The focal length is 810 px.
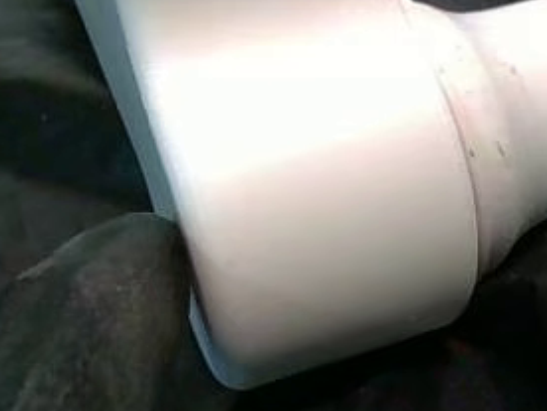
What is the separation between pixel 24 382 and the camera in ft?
0.220

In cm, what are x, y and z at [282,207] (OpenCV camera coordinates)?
(0.1, 0.0, 9.5)

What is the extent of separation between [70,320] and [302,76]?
0.040m

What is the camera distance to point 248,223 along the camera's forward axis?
0.311ft

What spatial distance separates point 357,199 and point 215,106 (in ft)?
0.066

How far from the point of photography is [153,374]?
0.087 meters

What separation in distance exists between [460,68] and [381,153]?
0.82 inches

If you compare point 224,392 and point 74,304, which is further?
point 224,392

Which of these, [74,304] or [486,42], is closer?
[74,304]

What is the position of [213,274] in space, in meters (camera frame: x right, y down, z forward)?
(-0.007, 0.008, 0.096)

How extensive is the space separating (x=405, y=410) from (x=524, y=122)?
0.143 feet

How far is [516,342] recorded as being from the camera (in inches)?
4.43

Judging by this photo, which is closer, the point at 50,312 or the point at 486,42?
the point at 50,312

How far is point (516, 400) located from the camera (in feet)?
0.360

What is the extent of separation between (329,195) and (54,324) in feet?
0.119

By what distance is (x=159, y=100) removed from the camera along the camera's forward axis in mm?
94

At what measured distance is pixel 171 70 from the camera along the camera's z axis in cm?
9.5

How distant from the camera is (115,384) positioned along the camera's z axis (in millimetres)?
76

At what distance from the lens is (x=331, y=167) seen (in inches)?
3.74

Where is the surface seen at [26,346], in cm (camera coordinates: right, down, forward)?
(-2.0, 1.2, 7.0)

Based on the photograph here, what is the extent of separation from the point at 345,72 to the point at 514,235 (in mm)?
35
